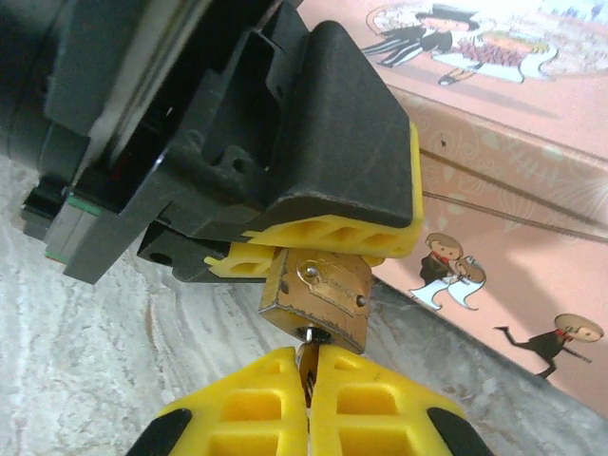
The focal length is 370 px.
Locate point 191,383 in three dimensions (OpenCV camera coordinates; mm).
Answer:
(-45, 61, 144)

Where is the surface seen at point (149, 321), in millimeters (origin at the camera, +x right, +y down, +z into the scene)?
(-67, 40, 158)

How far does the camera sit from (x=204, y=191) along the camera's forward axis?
62 millimetres

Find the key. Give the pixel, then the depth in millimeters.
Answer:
(306, 358), 85 millimeters

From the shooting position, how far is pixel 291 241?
0.09 meters

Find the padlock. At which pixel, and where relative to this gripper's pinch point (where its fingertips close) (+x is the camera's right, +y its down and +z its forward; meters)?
[319, 302], offset (0.002, -0.017, -0.003)

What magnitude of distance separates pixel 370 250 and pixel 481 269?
0.178 feet

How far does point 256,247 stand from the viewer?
0.309 feet

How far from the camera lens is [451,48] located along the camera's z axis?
0.15 meters

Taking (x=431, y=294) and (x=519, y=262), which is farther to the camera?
(x=431, y=294)

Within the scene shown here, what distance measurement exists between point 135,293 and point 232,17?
136 mm

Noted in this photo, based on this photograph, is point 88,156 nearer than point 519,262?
Yes

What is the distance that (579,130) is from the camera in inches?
4.19

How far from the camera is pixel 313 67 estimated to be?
8.8 cm

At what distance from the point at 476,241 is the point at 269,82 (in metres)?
0.09

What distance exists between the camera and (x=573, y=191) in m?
0.10

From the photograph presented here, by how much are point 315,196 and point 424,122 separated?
0.220ft

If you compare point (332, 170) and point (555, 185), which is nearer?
point (332, 170)

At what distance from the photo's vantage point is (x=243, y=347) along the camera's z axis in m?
0.16
